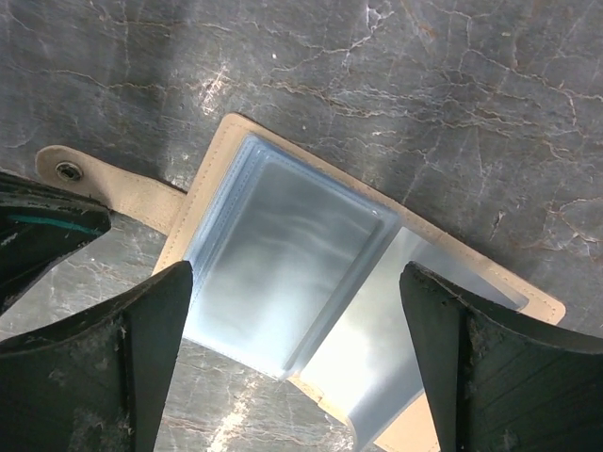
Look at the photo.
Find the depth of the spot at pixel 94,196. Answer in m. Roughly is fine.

Roughly 0.16 metres from the viewpoint.

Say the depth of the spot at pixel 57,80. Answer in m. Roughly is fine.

About 0.15 metres.

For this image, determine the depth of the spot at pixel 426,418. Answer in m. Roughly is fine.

Close to 0.19 metres.

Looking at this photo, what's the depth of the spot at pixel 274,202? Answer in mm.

Approximately 156 millimetres.

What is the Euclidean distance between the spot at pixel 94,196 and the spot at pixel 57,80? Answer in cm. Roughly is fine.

About 5 centimetres, straight-line.

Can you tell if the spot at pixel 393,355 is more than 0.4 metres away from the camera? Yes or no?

No.

